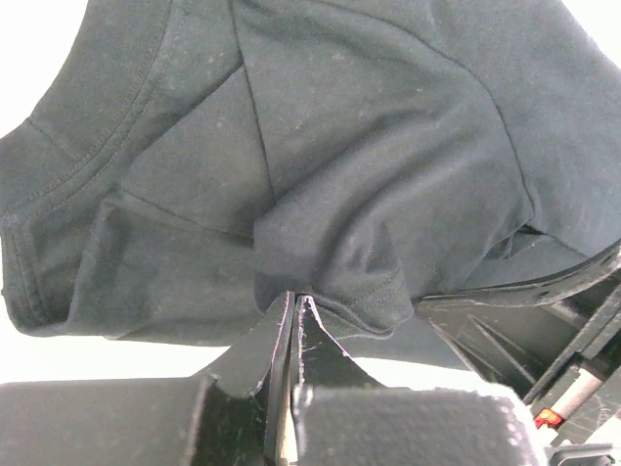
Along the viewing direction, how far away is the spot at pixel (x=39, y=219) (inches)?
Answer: 6.3 in
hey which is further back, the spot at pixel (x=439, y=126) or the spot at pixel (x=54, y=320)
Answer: The spot at pixel (x=439, y=126)
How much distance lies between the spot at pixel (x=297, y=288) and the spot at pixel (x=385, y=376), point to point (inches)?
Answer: 5.4 in
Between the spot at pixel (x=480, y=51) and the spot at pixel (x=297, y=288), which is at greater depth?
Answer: The spot at pixel (x=480, y=51)
